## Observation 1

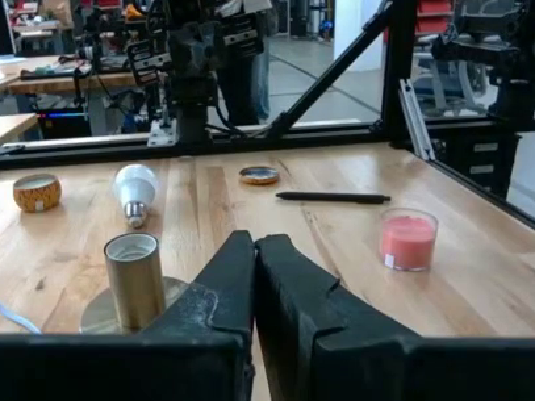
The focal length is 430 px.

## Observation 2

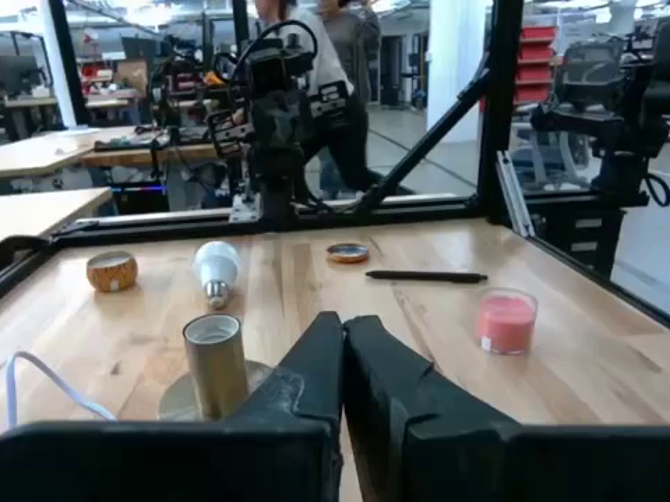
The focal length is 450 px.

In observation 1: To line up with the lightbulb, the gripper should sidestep left.
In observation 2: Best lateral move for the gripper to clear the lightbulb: right.
